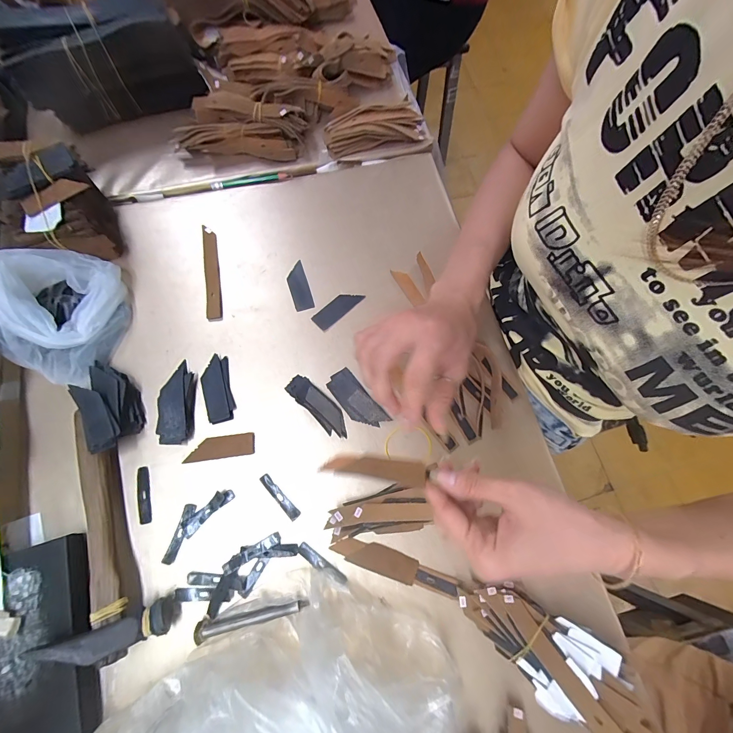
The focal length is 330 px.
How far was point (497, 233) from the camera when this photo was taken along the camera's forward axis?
31.9cm

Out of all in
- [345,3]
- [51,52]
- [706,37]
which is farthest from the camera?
[345,3]

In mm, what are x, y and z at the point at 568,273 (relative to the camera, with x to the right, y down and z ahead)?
(137, -63, 225)

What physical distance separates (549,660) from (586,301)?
289mm

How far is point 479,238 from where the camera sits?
32.6 centimetres

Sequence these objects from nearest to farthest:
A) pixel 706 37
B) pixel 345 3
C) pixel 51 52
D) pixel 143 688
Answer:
1. pixel 706 37
2. pixel 143 688
3. pixel 51 52
4. pixel 345 3

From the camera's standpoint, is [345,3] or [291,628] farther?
[345,3]

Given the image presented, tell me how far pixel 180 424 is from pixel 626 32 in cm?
42.7

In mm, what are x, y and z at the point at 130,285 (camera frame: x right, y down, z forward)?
(-274, -94, 387)

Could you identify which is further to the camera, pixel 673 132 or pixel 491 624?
pixel 491 624

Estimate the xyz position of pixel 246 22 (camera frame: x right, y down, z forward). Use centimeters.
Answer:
(-17.4, -49.8, 48.1)

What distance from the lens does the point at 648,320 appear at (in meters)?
0.200

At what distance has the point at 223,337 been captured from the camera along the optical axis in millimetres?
376

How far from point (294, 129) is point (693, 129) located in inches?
16.66

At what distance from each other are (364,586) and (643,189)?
36.2cm

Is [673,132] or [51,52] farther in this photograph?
[51,52]

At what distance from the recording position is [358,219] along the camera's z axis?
0.439 metres

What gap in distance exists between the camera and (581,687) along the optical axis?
25.9cm

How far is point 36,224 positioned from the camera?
0.343 metres

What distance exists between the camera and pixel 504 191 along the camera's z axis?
340 mm

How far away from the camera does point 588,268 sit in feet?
0.703

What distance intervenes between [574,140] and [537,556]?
26.2 centimetres

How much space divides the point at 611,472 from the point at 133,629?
1225 mm
